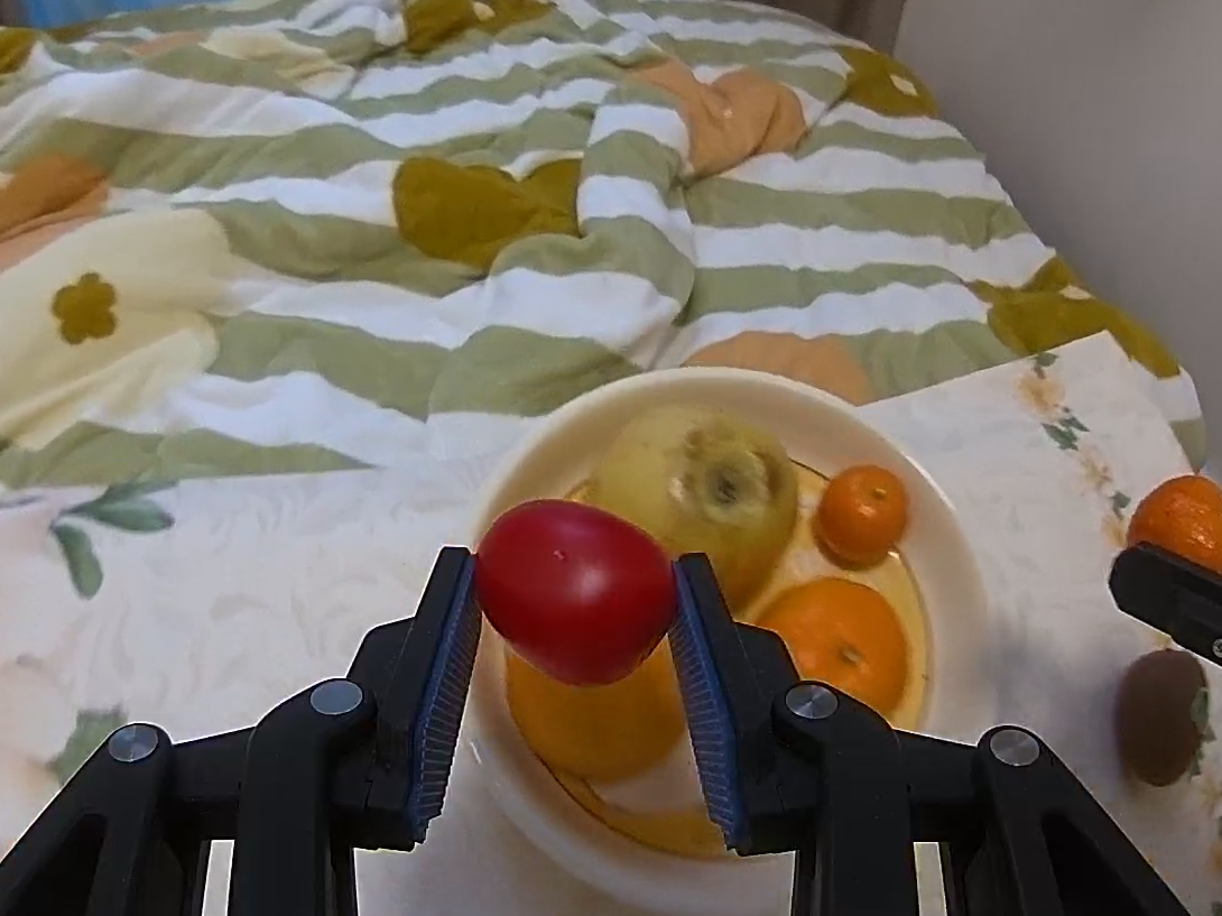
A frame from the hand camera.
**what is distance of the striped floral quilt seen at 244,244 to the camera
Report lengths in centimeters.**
Estimated at 55.0 centimeters.

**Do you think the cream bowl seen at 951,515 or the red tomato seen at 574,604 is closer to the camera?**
The red tomato is closer to the camera.

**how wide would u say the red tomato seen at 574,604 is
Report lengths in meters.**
I'd put it at 0.033 meters.

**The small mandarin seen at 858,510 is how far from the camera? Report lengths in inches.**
9.4 inches, roughly.

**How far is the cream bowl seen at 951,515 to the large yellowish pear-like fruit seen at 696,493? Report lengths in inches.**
My estimate is 4.7 inches.

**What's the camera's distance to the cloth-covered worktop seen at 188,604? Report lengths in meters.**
Approximately 0.222 meters.

